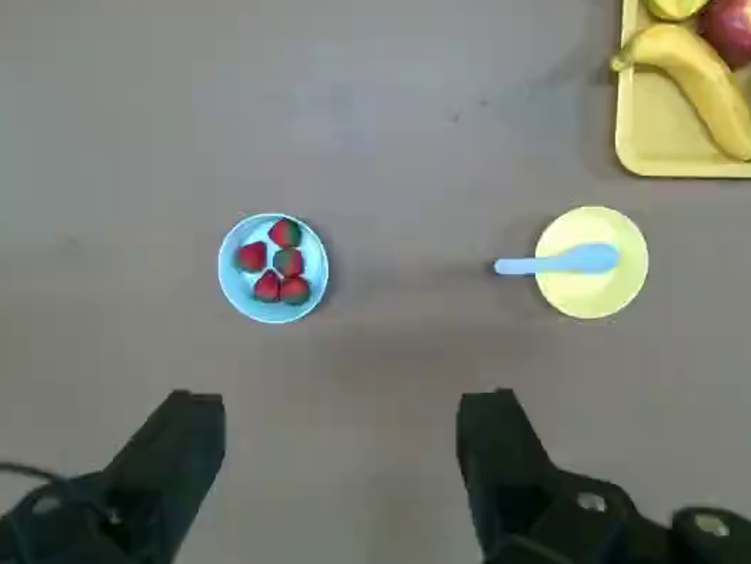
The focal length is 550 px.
Check whether the blue bowl near (237,284) measures more than 2 inches from side to side. Return a boolean.
true
Could you estimate how far the blue bowl near (237,284) is from the camera? (Unit: inches) Round it.
Maybe 24 inches.
From the yellow bowl near (583,296), how far is the blue bowl near (237,284)? (Unit: inches) Round it.
Looks like 15 inches.
distance from camera to the spoon? (Unit: inches) Round it.
24 inches.
